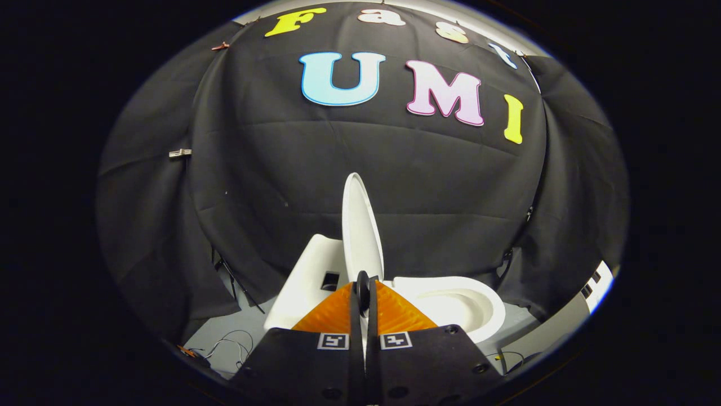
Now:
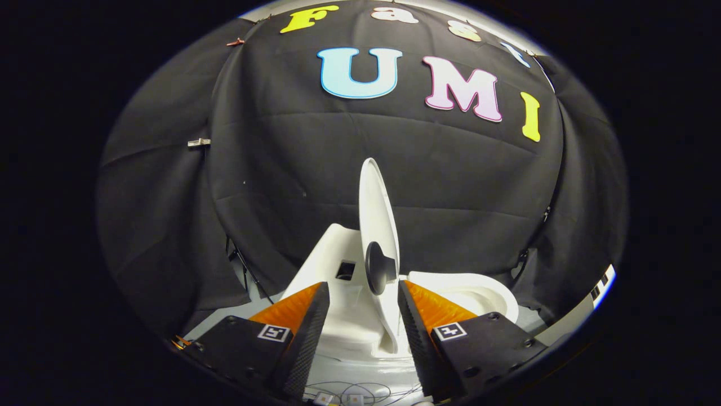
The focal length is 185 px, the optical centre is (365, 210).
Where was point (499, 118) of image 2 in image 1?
[480, 122]
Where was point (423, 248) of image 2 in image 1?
[406, 254]
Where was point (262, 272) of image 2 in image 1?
[249, 281]
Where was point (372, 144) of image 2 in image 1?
[353, 152]
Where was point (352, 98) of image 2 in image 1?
[332, 105]
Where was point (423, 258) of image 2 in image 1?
[407, 263]
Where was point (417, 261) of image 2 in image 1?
[400, 266]
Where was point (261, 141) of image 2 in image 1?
[241, 151]
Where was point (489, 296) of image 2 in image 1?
[473, 297]
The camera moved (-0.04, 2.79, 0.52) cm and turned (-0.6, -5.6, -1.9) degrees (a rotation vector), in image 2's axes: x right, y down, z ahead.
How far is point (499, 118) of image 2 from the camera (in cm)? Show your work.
In image 1: (480, 122)
Lens distortion: too large to triangulate
Estimated depth ≈ 54.0 cm
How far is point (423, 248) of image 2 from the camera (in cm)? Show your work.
In image 1: (406, 254)
Lens distortion: too large to triangulate
Estimated depth ≈ 81.6 cm
